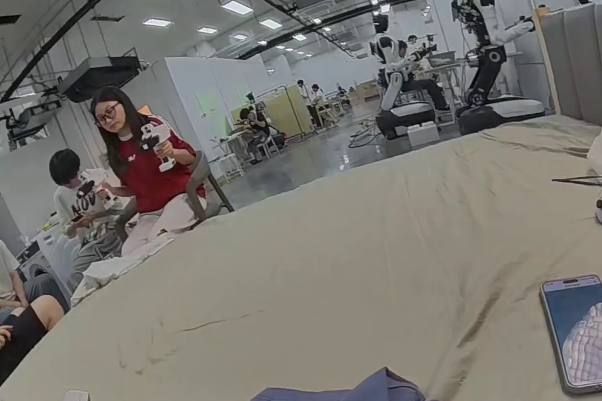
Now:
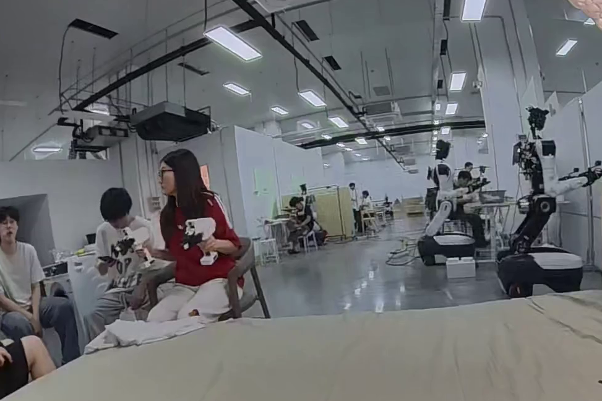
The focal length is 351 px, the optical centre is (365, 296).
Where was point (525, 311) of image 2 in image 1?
[477, 141]
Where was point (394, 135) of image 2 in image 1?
[333, 23]
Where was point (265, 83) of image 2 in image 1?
[185, 8]
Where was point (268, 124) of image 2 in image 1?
[199, 47]
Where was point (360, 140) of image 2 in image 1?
[298, 36]
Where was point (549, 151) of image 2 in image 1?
[488, 1]
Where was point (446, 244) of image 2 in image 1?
[404, 114]
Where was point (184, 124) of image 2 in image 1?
[113, 73]
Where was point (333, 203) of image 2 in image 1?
[284, 104]
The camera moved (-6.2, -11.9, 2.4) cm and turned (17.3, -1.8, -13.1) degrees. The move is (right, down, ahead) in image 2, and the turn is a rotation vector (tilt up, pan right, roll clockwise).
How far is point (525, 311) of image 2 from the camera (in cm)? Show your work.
In image 1: (477, 141)
Lens distortion: too large to triangulate
Depth: about 101.2 cm
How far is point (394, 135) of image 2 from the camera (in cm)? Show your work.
In image 1: (333, 23)
Lens distortion: too large to triangulate
Depth: about 741.3 cm
